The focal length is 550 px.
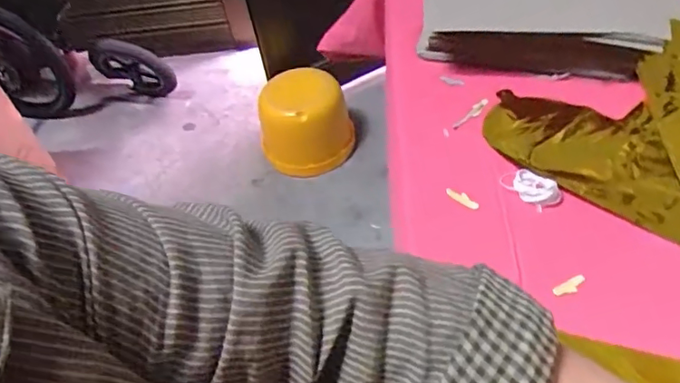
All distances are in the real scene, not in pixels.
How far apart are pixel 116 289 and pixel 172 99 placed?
1676 millimetres

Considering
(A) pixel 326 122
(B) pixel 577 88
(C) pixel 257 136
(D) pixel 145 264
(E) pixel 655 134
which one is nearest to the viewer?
(D) pixel 145 264

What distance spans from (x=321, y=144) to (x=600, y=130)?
3.295 ft

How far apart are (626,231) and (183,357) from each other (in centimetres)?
33.5

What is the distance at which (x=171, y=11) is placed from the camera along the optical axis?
81.37 inches

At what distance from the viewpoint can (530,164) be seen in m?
0.458

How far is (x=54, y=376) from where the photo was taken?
0.205m

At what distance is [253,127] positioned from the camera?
66.28 inches

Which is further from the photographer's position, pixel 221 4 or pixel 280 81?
pixel 221 4

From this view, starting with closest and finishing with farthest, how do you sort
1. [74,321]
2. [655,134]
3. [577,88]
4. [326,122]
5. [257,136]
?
[74,321] → [655,134] → [577,88] → [326,122] → [257,136]

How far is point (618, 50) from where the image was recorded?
495 millimetres

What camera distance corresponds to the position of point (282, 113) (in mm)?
1430

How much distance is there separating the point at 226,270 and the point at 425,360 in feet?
0.341

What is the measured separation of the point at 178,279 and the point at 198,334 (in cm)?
2.5

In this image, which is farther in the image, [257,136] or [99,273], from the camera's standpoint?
[257,136]

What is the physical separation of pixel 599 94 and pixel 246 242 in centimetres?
38.1

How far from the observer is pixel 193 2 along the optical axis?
196.0 cm

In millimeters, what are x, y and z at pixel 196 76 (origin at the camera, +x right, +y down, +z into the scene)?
(-510, -407, 1955)

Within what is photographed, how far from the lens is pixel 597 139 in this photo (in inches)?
18.39

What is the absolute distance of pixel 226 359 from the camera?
0.241m

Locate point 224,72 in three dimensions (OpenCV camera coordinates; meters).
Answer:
(-0.430, -0.443, 2.048)

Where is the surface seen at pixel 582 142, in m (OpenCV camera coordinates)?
(0.203, -0.041, 0.462)

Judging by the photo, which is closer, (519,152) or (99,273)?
(99,273)
